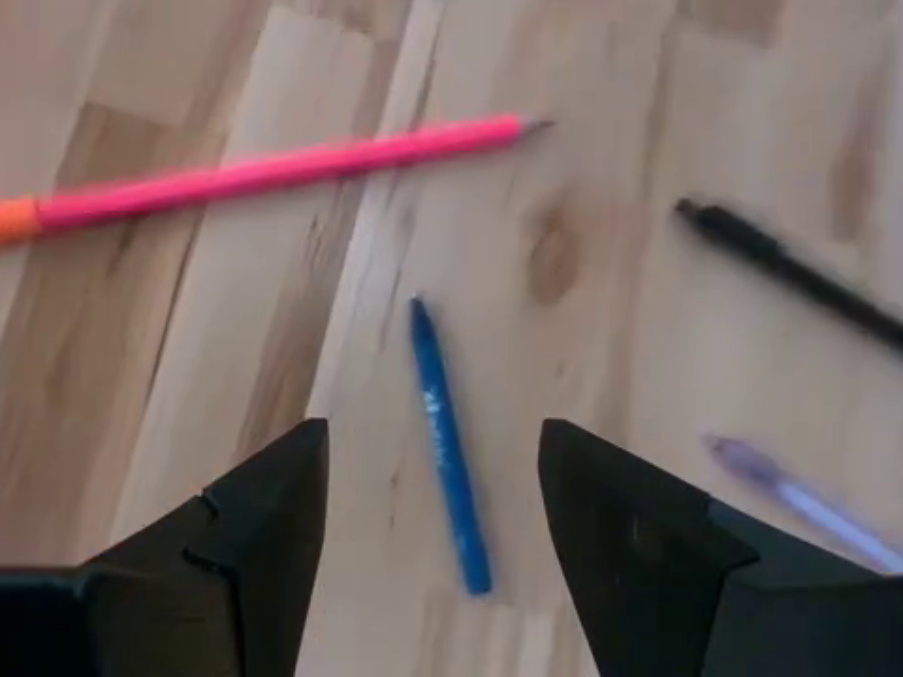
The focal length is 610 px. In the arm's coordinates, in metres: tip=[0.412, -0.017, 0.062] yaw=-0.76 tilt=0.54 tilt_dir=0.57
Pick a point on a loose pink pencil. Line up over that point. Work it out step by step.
Loose pink pencil: at (236, 179)
Where the gripper would land: (390, 449)
Gap right in the image ≈ -0.047 m
Gap up in the image ≈ 0.080 m
Image right, in the arm's axes = (cos(yaw), sin(yaw)) = (cos(-0.76), sin(-0.76)) = (0.725, -0.689)
Image up, in the arm's axes = (-sin(yaw), cos(yaw)) = (0.689, 0.725)
Move = gap right × image right + gap up × image up = -0.047 × (0.725, -0.689) + 0.080 × (0.689, 0.725) = (0.021, 0.090) m
New position = tip + move = (0.412, -0.017) + (0.021, 0.090) = (0.433, 0.073) m
Distance to move = √(0.021² + 0.090²) = 0.092 m
Lined up already (within 0.02 m)? 0.092 ≥ 0.02, so no
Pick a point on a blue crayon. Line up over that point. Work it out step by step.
Blue crayon: at (450, 446)
Where the gripper would land: (390, 449)
Gap right in the image ≈ 0.017 m
Gap up in the image ≈ 0.001 m
Image right, in the arm's axes = (cos(yaw), sin(yaw)) = (cos(-0.76), sin(-0.76)) = (0.725, -0.689)
Image up, in the arm's axes = (-sin(yaw), cos(yaw)) = (0.689, 0.725)
Move = gap right × image right + gap up × image up = 0.017 × (0.725, -0.689) + 0.001 × (0.689, 0.725) = (0.013, -0.011) m
New position = tip + move = (0.412, -0.017) + (0.013, -0.011) = (0.425, -0.028) m
Distance to move = √(0.013² + (-0.011)²) = 0.017 m
Lined up already (within 0.02 m)? 0.017 < 0.02, so yes
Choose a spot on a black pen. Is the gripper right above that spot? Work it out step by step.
Black pen: at (838, 307)
Where the gripper would land: (390, 449)
Gap right in the image ≈ 0.157 m
Gap up in the image ≈ 0.048 m
Image right, in the arm's axes = (cos(yaw), sin(yaw)) = (cos(-0.76), sin(-0.76)) = (0.725, -0.689)
Image up, in the arm's axes = (-sin(yaw), cos(yaw)) = (0.689, 0.725)
Move = gap right × image right + gap up × image up = 0.157 × (0.725, -0.689) + 0.048 × (0.689, 0.725) = (0.147, -0.073) m
New position = tip + move = (0.412, -0.017) + (0.147, -0.073) = (0.559, -0.090) m
Distance to move = √(0.147² + (-0.073)²) = 0.164 m
Lined up (within 0.02 m)? 0.164 ≥ 0.02, so no
